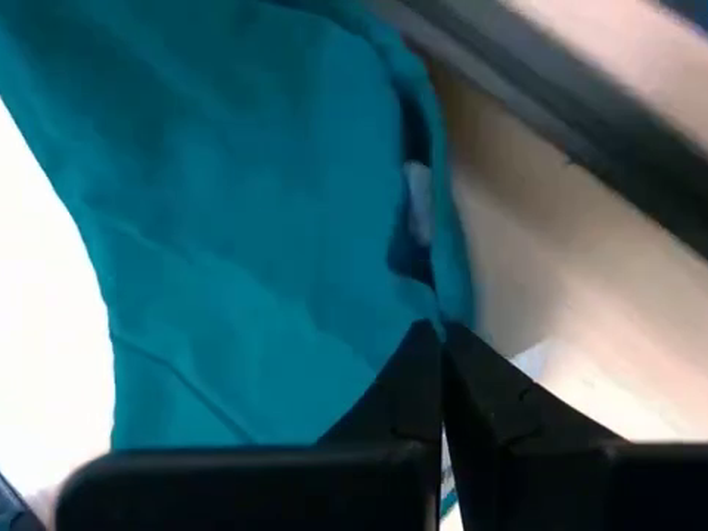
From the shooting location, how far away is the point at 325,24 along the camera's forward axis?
157 millimetres

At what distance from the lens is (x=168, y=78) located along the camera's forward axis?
0.645 ft

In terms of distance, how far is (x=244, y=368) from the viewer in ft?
0.753

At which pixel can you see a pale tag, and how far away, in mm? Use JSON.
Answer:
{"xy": [418, 199], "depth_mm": 159}

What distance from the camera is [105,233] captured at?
23.8 centimetres

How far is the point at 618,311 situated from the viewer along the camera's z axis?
144mm

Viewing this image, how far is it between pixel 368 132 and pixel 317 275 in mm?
60

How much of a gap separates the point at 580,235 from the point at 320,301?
100 mm

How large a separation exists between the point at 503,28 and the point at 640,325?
98 millimetres

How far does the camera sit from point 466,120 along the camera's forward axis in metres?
0.150

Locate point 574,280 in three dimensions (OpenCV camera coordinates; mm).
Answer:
(71, 5, 148)

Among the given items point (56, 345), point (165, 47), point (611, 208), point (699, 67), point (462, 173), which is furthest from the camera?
point (56, 345)

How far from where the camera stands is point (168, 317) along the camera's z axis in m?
0.244

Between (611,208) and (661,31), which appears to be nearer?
(661,31)

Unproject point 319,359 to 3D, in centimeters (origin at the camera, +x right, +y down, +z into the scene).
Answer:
(-1.4, 3.9, 20.3)

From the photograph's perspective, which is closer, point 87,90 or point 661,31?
point 661,31

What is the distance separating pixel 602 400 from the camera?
157 millimetres

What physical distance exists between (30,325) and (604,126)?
0.439m
